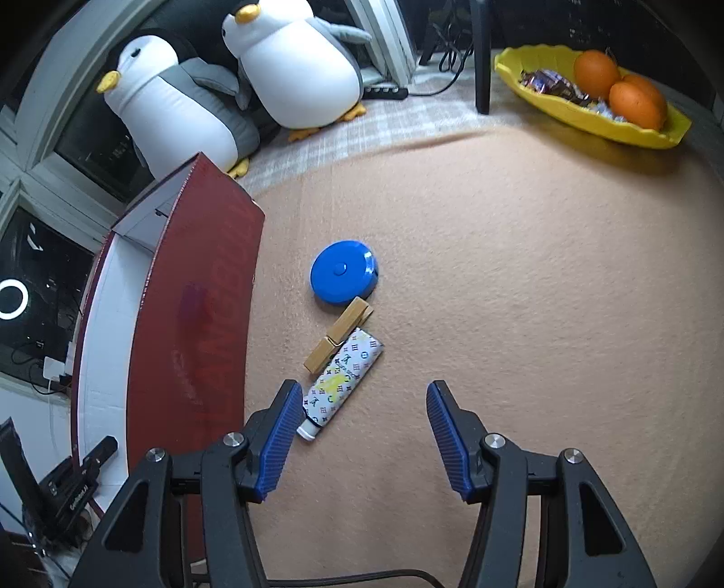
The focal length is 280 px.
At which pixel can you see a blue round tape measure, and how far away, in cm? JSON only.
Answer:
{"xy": [343, 272], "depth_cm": 19.6}

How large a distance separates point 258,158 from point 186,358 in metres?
0.297

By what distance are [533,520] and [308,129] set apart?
443mm

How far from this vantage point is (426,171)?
0.220 m

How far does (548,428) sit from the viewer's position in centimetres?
13.2

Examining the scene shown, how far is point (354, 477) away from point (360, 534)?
0.045 metres

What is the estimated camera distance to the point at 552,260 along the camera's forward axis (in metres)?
0.162

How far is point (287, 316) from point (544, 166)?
261 millimetres

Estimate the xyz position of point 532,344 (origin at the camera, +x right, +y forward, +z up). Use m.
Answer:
(0.106, 0.152, -0.019)

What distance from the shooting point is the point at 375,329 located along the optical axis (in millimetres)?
189

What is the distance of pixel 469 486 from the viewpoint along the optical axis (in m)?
0.063

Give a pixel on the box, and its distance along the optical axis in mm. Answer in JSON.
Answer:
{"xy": [199, 317], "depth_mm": 172}

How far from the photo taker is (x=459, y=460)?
0.072 metres

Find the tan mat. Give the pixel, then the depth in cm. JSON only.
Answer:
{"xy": [521, 294], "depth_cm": 16.4}

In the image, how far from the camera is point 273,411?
0.093m

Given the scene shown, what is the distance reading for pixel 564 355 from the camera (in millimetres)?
142

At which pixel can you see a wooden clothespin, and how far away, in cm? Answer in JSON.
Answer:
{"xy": [338, 335], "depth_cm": 18.2}

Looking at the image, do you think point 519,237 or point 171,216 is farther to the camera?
point 519,237

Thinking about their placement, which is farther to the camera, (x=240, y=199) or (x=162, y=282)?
(x=240, y=199)

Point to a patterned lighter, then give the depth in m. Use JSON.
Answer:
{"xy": [344, 382], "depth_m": 0.173}

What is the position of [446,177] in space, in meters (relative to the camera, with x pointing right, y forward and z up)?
(0.071, 0.211, 0.117)
